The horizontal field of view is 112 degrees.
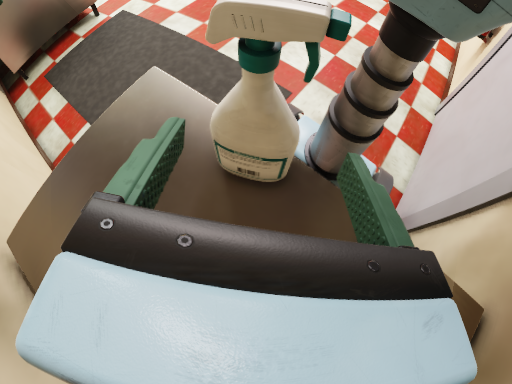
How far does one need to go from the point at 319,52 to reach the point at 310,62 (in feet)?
0.033

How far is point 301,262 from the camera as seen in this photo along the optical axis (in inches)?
2.44

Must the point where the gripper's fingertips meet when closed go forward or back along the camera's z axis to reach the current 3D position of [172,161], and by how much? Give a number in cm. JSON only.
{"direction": "back", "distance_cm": 2.4}

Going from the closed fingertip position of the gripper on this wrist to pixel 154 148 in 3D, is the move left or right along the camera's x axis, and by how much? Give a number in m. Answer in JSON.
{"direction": "left", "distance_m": 0.051}

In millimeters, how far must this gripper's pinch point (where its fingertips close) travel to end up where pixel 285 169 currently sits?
193

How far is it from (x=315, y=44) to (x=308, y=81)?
3.9 centimetres

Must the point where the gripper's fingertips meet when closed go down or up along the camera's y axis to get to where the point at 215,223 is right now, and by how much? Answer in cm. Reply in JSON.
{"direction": "down", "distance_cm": 3.3}

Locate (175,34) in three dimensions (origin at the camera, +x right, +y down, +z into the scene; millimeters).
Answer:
(-565, -1106, 1547)

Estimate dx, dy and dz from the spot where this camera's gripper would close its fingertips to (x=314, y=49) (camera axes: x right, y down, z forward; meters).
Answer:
(0.034, -0.072, 0.007)

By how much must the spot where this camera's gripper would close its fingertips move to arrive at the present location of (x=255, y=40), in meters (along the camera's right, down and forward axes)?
(-0.006, -0.079, 0.009)

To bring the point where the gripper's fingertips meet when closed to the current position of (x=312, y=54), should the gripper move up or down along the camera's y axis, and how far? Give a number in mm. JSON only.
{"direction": "up", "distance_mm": 71}

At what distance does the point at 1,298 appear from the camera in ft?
0.814

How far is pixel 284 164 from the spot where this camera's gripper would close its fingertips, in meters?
0.169

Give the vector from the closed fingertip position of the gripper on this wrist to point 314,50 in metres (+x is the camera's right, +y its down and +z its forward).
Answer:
(0.034, -0.072, 0.008)

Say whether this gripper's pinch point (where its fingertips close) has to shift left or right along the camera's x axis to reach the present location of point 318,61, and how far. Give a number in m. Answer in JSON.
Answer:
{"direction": "right", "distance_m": 0.039}

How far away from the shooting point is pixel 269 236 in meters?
0.067

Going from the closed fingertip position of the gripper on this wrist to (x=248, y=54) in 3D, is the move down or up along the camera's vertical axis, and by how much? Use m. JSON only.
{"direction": "up", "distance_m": 0.072}

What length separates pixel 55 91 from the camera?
55.43 inches

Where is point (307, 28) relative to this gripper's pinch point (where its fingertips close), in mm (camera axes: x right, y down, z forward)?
(26, -76, -13)
